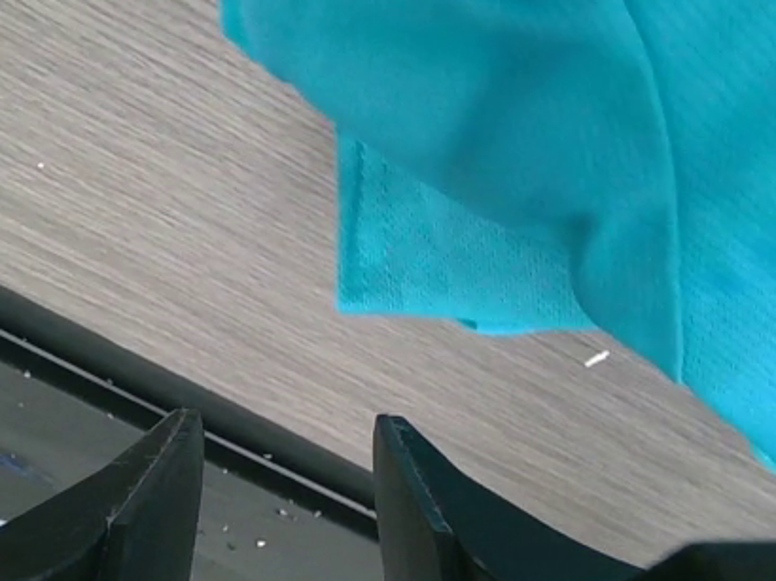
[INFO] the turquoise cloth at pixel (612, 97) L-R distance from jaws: right 0.046 meters
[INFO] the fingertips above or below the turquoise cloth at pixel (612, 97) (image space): below
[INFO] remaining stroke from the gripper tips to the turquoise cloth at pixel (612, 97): 0.008 meters
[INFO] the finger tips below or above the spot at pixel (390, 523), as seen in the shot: above
